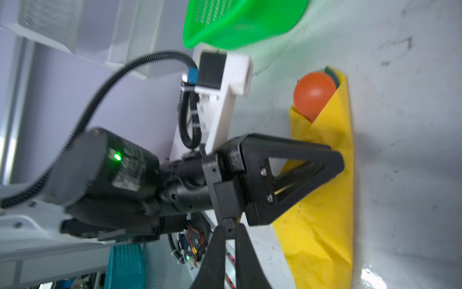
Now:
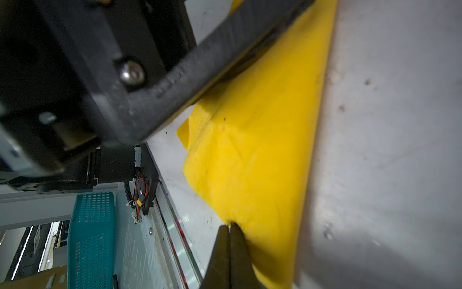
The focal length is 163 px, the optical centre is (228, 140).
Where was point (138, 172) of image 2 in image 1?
[189, 224]
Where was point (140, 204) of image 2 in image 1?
[195, 252]
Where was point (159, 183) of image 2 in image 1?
[211, 233]
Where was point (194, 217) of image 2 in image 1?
hidden
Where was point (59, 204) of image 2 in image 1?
[95, 256]
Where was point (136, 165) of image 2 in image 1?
[187, 218]
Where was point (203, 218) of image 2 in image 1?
[264, 257]
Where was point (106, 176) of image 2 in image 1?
[169, 228]
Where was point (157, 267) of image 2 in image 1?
out of view
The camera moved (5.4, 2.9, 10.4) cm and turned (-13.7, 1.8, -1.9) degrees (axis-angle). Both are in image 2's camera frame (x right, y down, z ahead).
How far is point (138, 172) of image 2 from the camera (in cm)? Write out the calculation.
Same point in image 1: (189, 224)
Lens distortion: small, but non-square pixels can throw off triangulation
Depth ≈ 27.6 cm
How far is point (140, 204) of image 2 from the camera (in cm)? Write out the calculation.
Same point in image 1: (195, 252)
Lens distortion: small, but non-square pixels can throw off triangulation
Depth ≈ 24.9 cm
